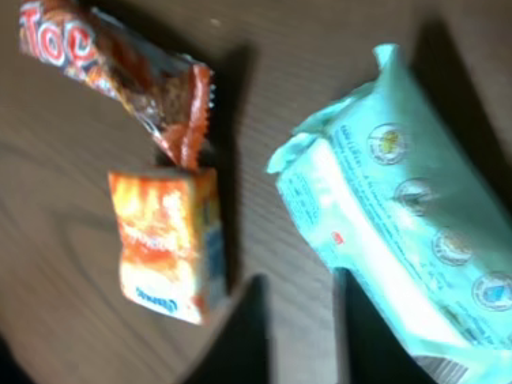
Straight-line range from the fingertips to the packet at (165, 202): 12.5 centimeters.
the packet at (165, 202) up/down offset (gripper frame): Down by 3.7 centimeters.
